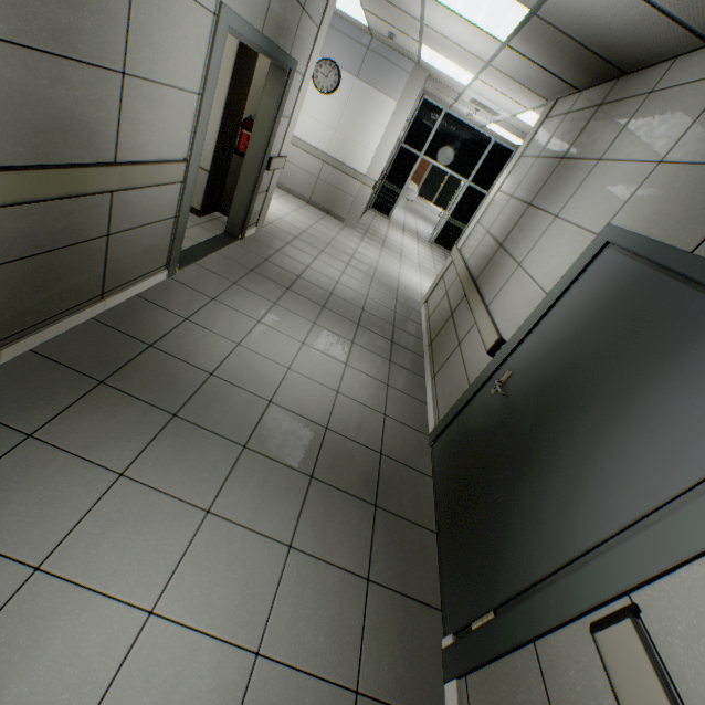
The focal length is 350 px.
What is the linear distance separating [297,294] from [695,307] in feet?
12.2

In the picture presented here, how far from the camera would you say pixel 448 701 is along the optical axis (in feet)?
5.74

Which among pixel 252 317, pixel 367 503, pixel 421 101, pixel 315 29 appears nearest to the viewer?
pixel 367 503

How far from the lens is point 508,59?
4.14 m

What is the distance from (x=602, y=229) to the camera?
92.5 inches

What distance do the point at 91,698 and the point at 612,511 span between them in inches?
82.5

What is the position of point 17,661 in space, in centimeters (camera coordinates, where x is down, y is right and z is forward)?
(111, -120, 127)

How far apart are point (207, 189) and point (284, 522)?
4.43 m

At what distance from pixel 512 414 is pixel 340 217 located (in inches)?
281

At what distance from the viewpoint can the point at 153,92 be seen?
7.30 feet

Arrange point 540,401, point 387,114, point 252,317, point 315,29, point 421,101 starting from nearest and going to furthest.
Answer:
point 540,401, point 252,317, point 315,29, point 387,114, point 421,101

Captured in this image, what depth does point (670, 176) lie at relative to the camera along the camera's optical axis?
6.67 ft

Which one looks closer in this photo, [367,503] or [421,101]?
[367,503]

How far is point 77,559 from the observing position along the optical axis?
61.3 inches

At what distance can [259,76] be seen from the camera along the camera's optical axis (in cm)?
452

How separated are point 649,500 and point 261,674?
1.74 m

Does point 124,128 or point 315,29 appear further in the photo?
point 315,29

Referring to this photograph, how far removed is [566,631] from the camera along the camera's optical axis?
1.40 meters

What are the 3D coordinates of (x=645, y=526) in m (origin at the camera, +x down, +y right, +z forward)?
(0.63, 1.06, 1.28)

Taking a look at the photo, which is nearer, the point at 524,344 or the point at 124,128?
the point at 124,128

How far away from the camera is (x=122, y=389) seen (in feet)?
7.58

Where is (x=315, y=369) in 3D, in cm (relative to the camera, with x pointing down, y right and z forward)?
(17, -36, 342)

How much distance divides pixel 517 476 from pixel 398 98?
304 inches
